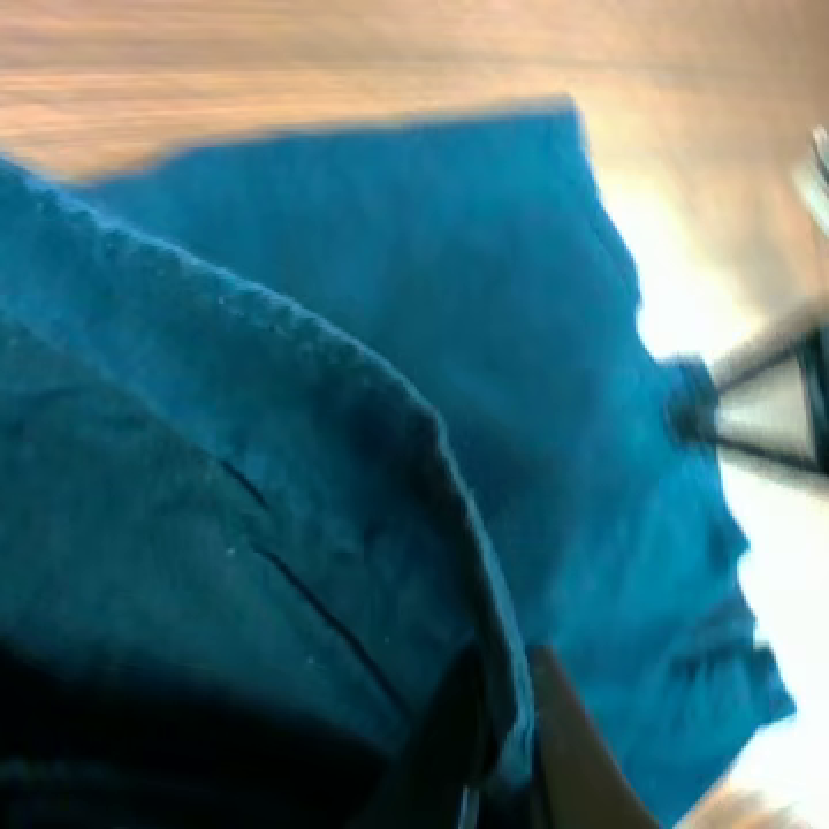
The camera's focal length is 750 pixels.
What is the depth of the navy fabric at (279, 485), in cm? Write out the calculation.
Real size ≈ 22.4 cm
Opposite edges: (270, 724), (293, 138)
Size in pixels = √((293 - 270)² + (724 - 138)²) = 586 px
Distance from the camera = focal length · real size / size in pixels = 750 · 22.4 / 586 = 28.7 cm
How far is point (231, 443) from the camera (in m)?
0.28
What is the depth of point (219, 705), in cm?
26.1
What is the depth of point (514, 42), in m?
0.35
